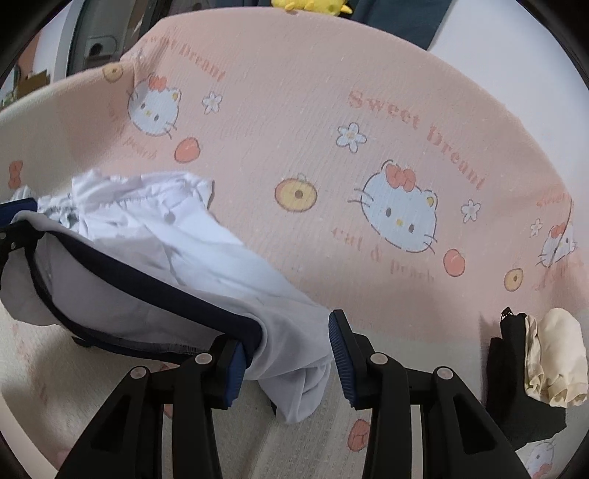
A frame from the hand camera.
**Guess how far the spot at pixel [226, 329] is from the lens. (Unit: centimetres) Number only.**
9.2

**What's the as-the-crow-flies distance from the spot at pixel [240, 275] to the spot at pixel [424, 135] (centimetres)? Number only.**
37.6

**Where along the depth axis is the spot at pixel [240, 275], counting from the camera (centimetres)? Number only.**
23.5

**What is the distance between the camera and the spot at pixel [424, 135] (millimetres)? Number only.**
312

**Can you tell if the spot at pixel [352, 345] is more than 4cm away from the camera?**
yes

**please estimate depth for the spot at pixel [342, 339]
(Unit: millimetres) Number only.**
90

